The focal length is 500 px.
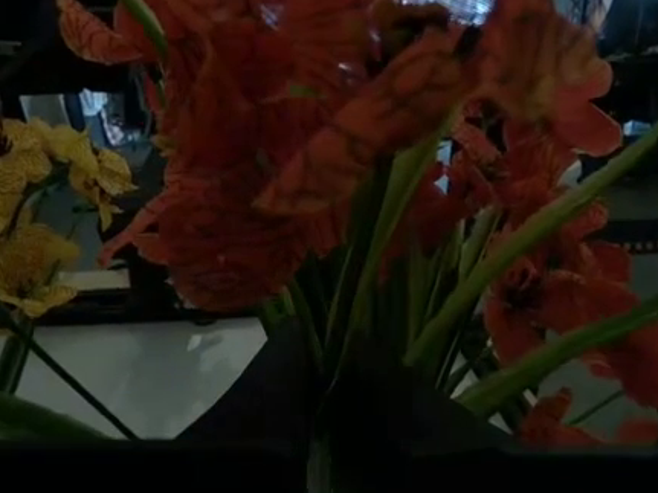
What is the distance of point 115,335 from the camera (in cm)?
57.5

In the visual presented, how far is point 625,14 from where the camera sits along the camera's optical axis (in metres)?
3.926

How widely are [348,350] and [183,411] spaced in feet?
1.368

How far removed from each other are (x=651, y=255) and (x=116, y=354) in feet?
9.756

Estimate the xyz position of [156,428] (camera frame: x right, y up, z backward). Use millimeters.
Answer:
(-158, -166, -431)

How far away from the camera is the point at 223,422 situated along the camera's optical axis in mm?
59

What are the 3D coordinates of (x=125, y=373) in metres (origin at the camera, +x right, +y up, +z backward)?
(-0.220, -0.137, -0.508)

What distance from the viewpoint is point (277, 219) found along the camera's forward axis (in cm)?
8.3

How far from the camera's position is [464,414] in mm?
66

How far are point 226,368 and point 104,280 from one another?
0.993 ft

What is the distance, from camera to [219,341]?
0.569 metres

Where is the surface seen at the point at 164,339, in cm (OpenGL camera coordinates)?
(-19.8, -11.2, -57.0)

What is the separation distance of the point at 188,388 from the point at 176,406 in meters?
0.030

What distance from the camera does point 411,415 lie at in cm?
6.5

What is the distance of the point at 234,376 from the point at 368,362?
454 mm

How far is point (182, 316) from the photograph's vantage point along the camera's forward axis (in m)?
0.614

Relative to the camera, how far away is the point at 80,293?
0.650 metres

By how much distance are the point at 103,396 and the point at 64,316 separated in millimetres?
179
